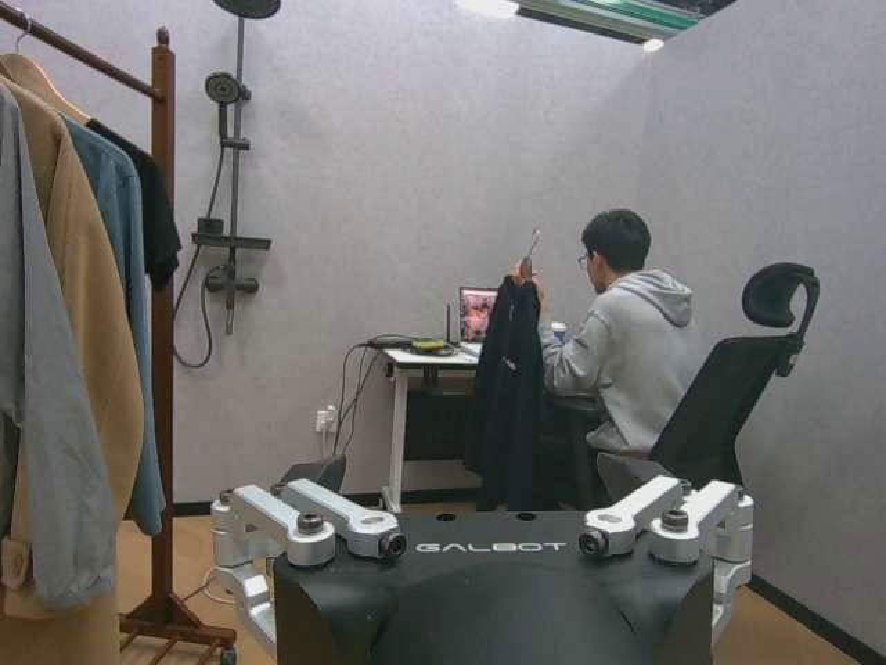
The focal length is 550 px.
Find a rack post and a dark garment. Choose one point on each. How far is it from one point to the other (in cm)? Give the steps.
Rack post: pixel (161, 348), depth ~ 133.1 cm
Dark garment: pixel (505, 395), depth ~ 152.9 cm
Gap in the image plane ~ 87.3 cm
Depth gap = 152.9 - 133.1 = 19.8 cm
Total distance = sqrt(gap in the image plane**2 + depth gap**2) = sqrt(87.3**2 + 19.8**2) = 89.5 cm
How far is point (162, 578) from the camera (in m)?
1.415
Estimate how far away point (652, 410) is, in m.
1.516
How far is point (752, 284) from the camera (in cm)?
133.1
